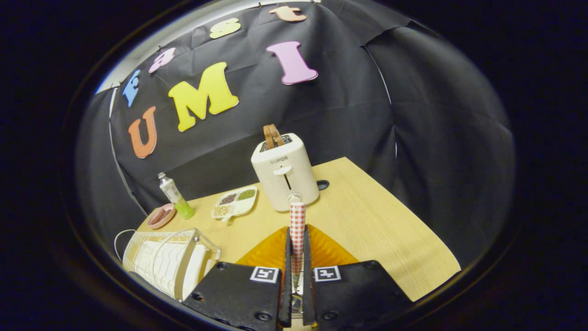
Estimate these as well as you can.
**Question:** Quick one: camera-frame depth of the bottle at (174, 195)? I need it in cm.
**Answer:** About 38.0 centimetres

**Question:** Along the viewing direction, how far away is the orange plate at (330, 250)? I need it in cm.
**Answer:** About 9.5 centimetres

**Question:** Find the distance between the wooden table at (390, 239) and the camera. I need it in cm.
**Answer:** About 18.1 centimetres

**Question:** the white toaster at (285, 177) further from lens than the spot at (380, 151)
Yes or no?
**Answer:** No

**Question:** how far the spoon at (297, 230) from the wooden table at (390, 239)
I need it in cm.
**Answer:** About 17.6 centimetres

